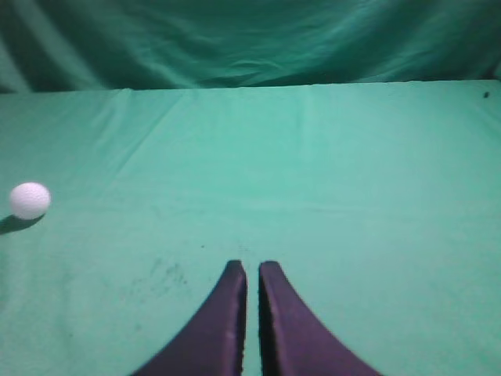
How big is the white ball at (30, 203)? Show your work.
True size ≈ 4.0 cm
Edges: (30, 182), (30, 219)
Size in the image = 219 - 182 = 37 px
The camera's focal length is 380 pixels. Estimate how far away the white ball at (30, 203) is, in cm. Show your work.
Distance = focal length · true size / size in the image = 380 · 4.0 / 37 = 41.1 cm
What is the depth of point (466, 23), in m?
0.61
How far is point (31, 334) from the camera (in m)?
0.30
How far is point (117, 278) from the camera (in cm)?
34.1
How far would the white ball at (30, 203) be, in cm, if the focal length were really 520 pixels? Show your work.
Distance = focal length · true size / size in the image = 520 · 4.0 / 37 = 56.2 cm
